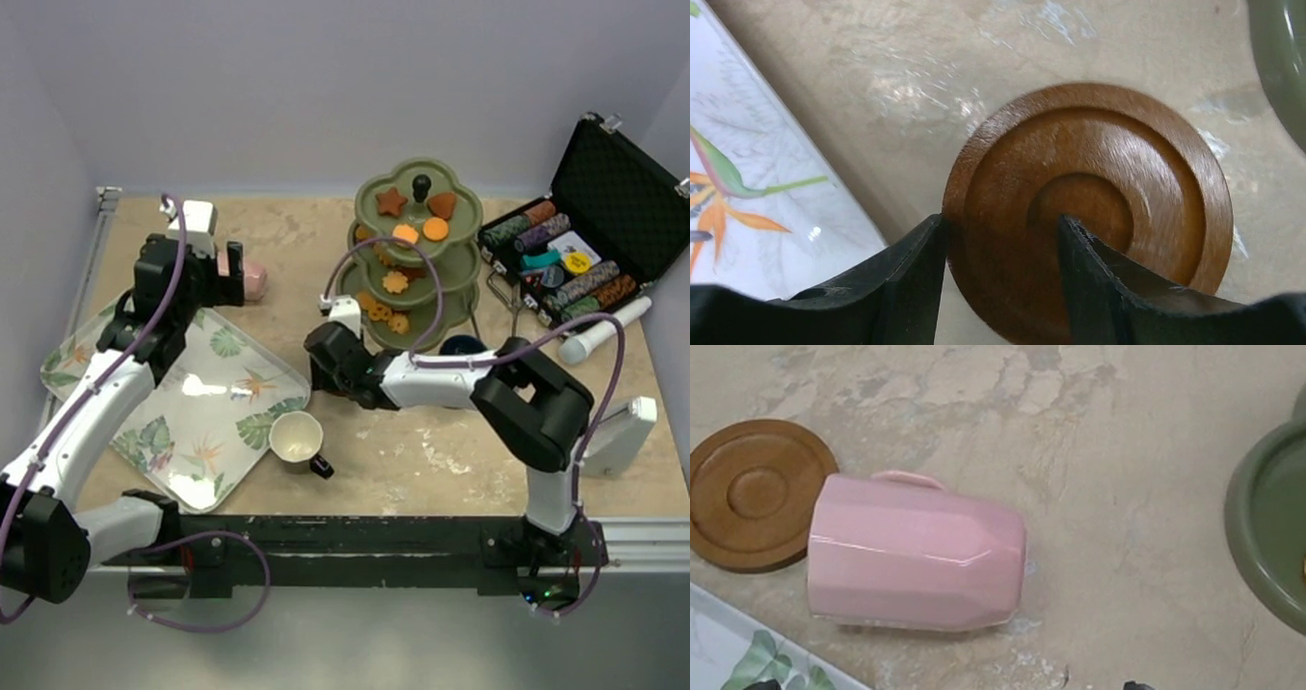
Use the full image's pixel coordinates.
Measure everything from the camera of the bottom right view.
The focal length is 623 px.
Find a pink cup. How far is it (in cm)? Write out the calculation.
Position in the image: (918, 552)
Opposite edges: (808, 543), (1025, 563)
Apparent span = √((1025 − 808)² + (563 − 543)²) = 218 px
Real span ≈ 11.1 cm
Depth = focal length × real span / apparent span = 623 × 11.1 / 218 = 31.7 cm
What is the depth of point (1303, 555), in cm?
39.1
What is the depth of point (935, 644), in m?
0.377
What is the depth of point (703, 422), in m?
0.434
